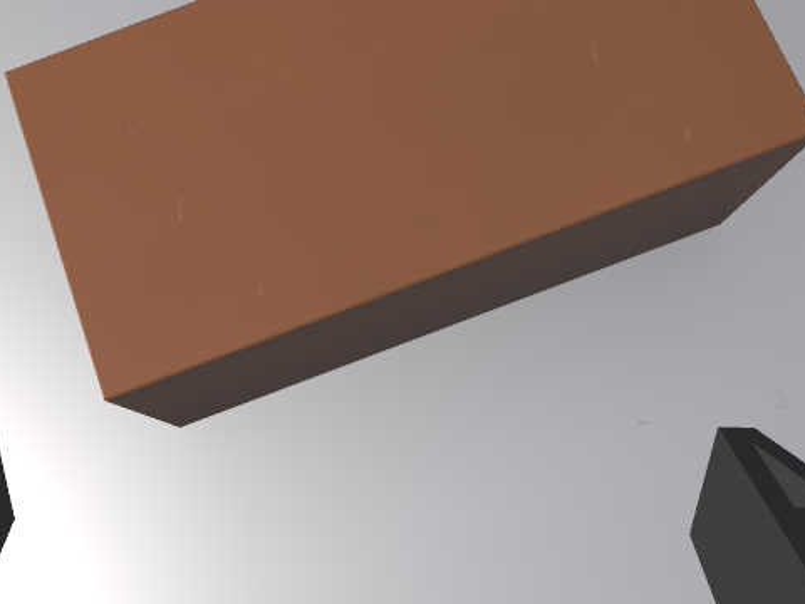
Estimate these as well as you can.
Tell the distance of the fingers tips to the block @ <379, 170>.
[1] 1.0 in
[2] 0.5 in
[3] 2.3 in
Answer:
3
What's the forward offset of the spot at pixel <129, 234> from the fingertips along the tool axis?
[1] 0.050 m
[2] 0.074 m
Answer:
1
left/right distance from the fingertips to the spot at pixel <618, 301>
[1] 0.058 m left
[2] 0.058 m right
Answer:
2
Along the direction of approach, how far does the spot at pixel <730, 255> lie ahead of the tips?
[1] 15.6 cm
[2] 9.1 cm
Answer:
2
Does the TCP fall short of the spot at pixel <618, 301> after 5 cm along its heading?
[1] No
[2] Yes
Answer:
2
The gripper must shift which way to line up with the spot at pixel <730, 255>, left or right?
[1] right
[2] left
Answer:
1
